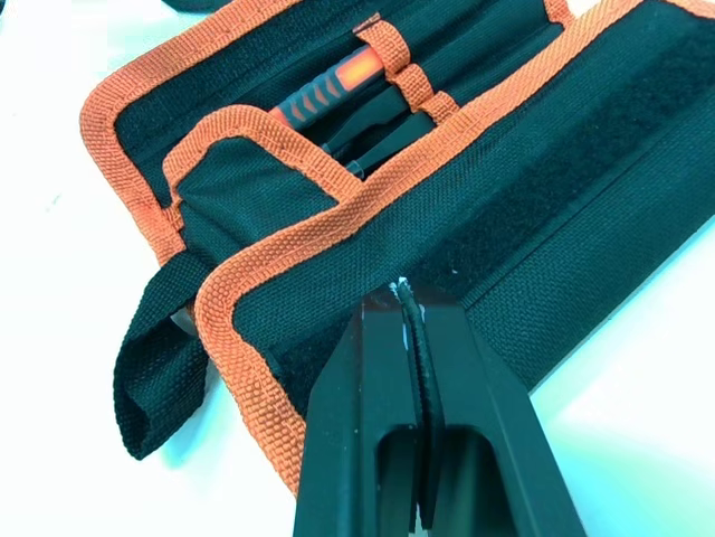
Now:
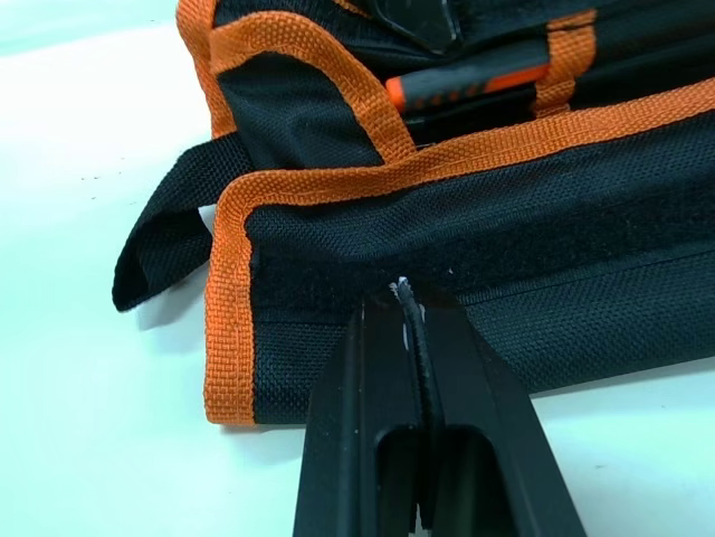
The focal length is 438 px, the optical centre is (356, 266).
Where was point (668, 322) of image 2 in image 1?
[647, 232]
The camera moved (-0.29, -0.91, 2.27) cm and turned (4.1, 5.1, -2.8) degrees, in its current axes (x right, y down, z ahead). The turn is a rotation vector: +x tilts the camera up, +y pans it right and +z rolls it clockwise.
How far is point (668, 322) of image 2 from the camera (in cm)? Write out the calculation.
Same point in image 1: (647, 232)
Lens distortion: small
Without the rotation = (647, 232) rotated by (-4.1, -5.1, 2.8) degrees = (594, 277)
Shift in x = 594 - 668 = -74 px
Pixels from centre = 594 - 356 = 238 px
Depth = (focal length × move right - pixels from centre × move ahead) / shift = (438 × (-0.29) - 238 × 2.27) / (-74) = (-127.02 - 540.26) / (-74) = -667.28 / (-74) = 9.0 cm
